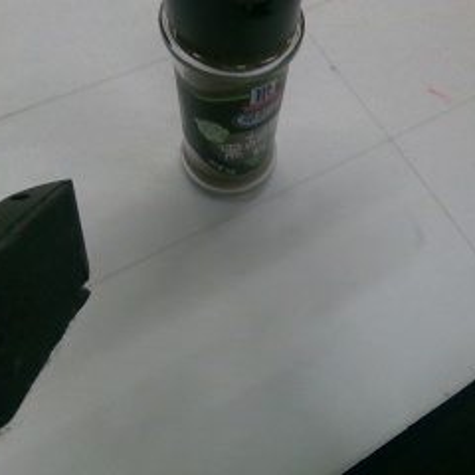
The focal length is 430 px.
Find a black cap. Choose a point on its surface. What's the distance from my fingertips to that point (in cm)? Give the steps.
Where the fingertips would meet: at (288, 219), depth ≈ 10.8 cm
Black cap: at (236, 30), depth ≈ 10.9 cm
Forward = object depth - fingertip depth = 10.9 - 10.8 = 0.1 cm
Right of the fingertips ≈ -1.3 cm
Down from the fingertips ≈ -4.8 cm
Total distance = sqrt(forward^2 + right^2 + down^2) = sqrt(0.1^2 + (-1.3)^2 + (-4.8)^2) = 5.0 cm
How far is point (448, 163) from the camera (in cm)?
20.7
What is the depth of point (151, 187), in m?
0.19
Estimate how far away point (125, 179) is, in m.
0.19
